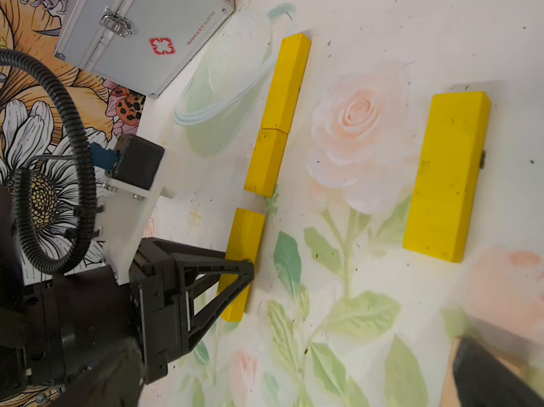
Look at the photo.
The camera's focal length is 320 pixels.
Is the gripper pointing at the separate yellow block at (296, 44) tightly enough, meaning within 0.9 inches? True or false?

false

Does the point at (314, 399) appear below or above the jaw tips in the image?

Below.

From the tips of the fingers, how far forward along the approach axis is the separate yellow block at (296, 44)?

0.274 metres.

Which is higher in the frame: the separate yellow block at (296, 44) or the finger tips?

The separate yellow block at (296, 44).

